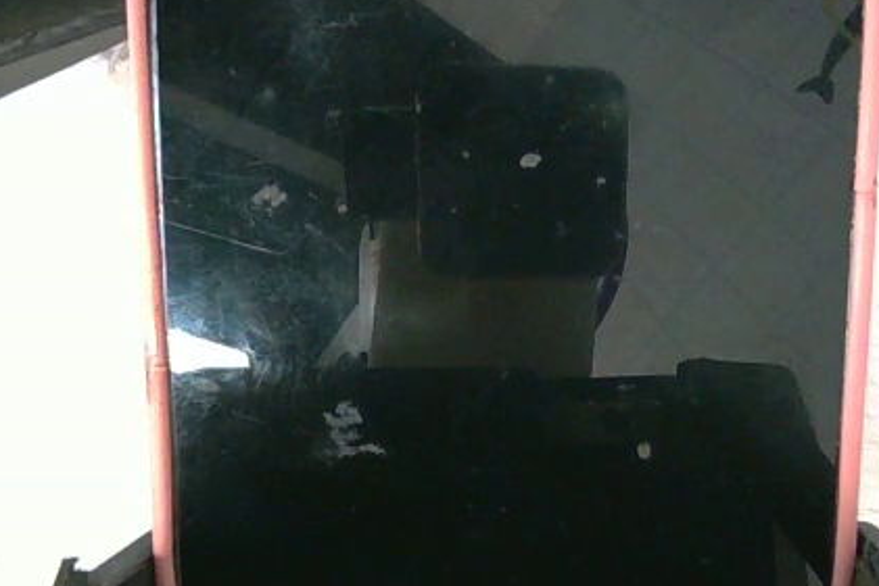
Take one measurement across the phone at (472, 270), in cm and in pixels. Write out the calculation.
Real size ≈ 7.1 cm
Endpoints: (163, 270), (846, 270)
Size in pixels = 846 - 163 = 683 px
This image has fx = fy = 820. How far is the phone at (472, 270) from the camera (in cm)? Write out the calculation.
Depth = focal length × real size / size in pixels = 820 × 7.1 / 683 = 8.5 cm
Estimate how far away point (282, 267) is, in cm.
8.5
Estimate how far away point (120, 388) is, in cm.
29.2
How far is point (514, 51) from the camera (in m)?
0.08
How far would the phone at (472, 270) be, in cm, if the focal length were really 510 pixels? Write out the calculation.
Depth = focal length × real size / size in pixels = 510 × 7.1 / 683 = 5.3 cm
